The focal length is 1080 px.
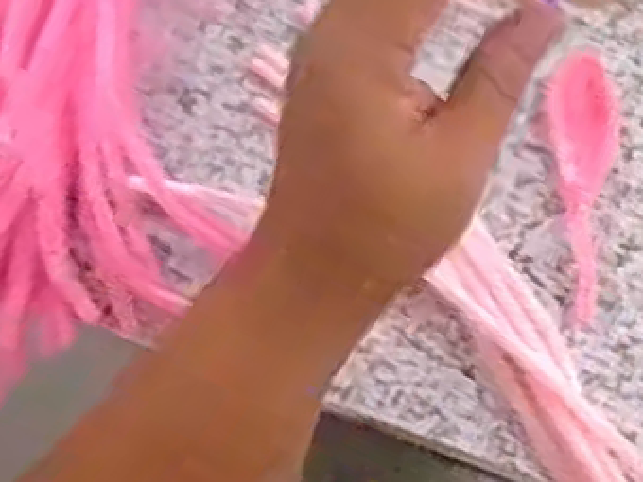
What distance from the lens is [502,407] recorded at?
45.9 cm

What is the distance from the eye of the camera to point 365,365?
1.582 feet

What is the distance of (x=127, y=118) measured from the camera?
1.766ft

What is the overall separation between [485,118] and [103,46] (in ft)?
0.860

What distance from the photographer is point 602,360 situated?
45.3 centimetres

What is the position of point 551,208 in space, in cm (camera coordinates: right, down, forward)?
(10.4, -1.4, 48.3)

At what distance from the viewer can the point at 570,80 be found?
1.597 feet

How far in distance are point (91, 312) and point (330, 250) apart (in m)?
0.209

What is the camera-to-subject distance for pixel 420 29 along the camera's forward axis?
0.315m

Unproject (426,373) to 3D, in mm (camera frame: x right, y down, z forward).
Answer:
(46, 57, 475)

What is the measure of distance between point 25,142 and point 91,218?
4.3 centimetres

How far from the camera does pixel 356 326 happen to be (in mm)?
357

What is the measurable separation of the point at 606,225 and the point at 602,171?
2.6cm

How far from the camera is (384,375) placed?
1.571 feet

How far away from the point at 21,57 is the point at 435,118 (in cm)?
26.0

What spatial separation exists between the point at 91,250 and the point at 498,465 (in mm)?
206

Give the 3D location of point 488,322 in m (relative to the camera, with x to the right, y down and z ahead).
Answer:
(0.072, 0.035, 0.464)

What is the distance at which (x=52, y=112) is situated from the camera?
0.522m
